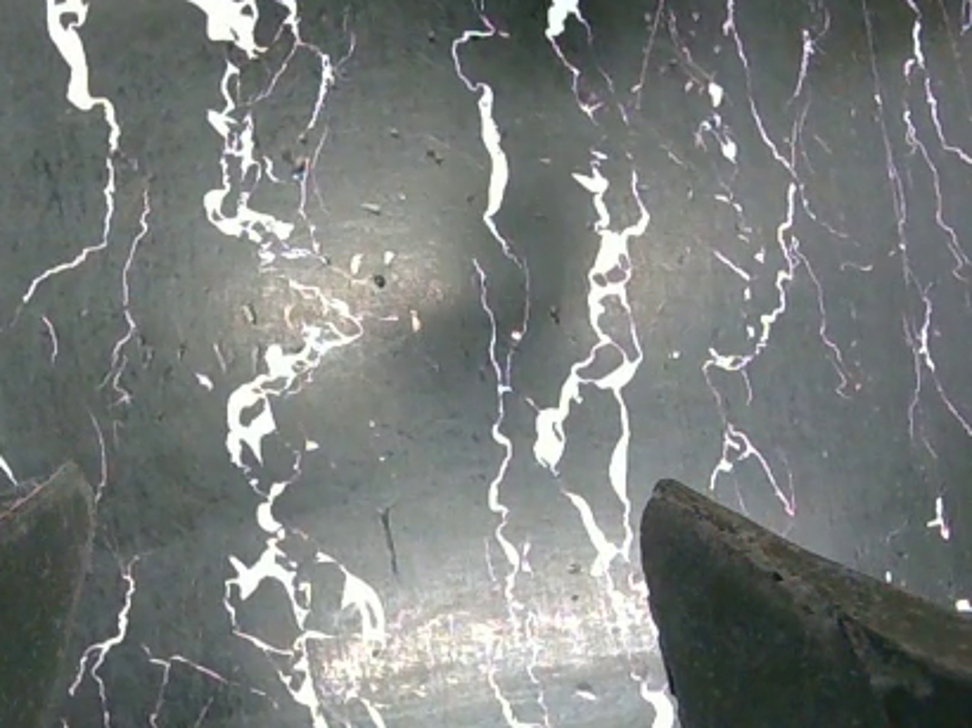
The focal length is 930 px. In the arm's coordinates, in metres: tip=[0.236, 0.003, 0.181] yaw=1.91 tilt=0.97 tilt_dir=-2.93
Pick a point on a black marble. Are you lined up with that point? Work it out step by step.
Black marble: at (392, 216)
Spot straight below the gripper: (274, 476)
Error right in the image: about 0.039 m
Error up in the image: about 0.090 m
Image right, in the arm's axes = (cos(yaw), sin(yaw)) = (cos(1.91), sin(1.91)) = (-0.333, 0.943)
Image up, in the arm's axes = (-sin(yaw), cos(yaw)) = (-0.943, -0.333)
Move = error right * image right + error up * image up = 0.039 * (-0.333, 0.943) + 0.090 * (-0.943, -0.333) = (-0.098, 0.007) m
Goal = tip + move = (0.236, 0.003) + (-0.098, 0.007) = (0.138, 0.010) m
Distance to move = sqrt((-0.098)^2 + 0.007^2) = 0.098 m
Lined up (within 0.02 m)? 0.098 >= 0.02, so no
